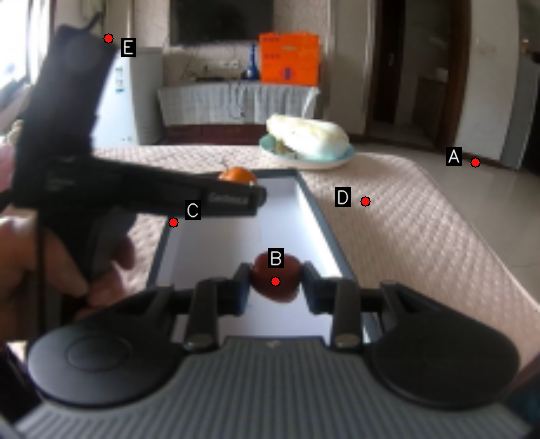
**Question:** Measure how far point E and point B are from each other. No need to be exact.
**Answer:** around 290cm

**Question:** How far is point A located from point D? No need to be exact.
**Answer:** around 275cm

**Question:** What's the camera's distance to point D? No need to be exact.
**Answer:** around 39cm

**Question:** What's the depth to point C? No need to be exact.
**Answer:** around 28cm

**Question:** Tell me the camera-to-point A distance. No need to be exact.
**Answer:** around 209cm

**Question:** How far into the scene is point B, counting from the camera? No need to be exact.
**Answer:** around 12cm

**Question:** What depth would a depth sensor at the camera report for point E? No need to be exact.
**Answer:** around 169cm

